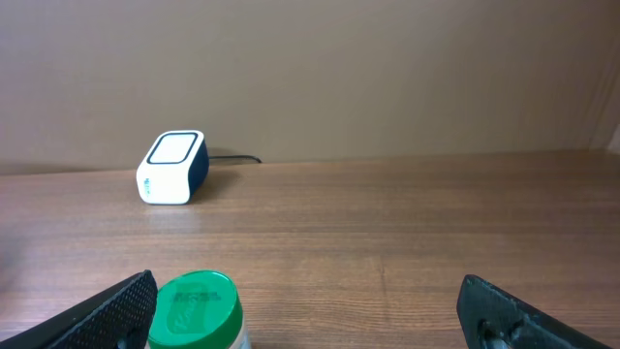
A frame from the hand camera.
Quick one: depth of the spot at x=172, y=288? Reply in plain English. Measured from the camera, the spot at x=172, y=288 is 9.2 inches away.
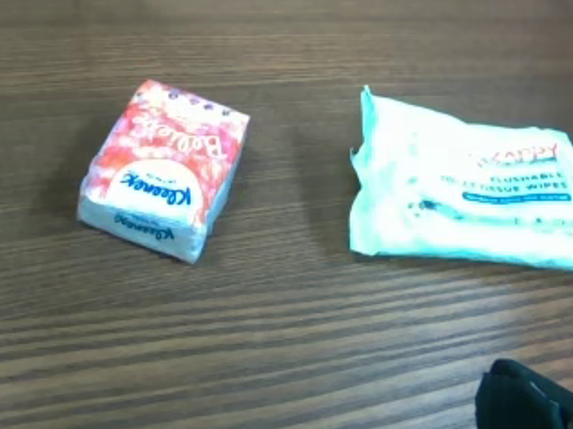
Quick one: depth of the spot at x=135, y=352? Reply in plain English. Measured from the camera, the spot at x=135, y=352 is 8.7 inches away.
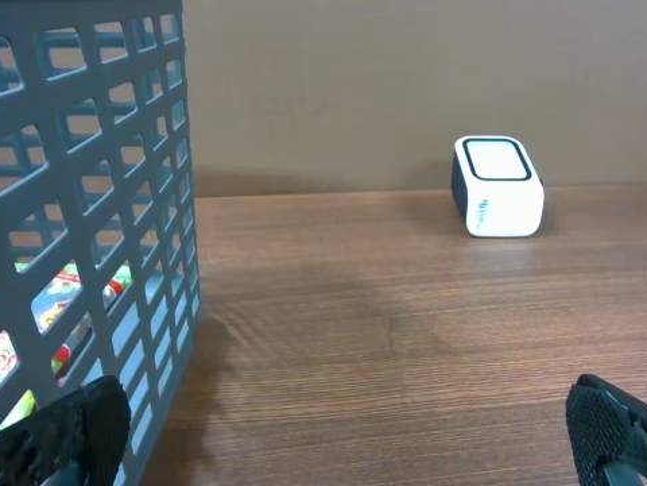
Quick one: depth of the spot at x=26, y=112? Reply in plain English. Measured from the camera, the spot at x=26, y=112 is 5.2 inches away.
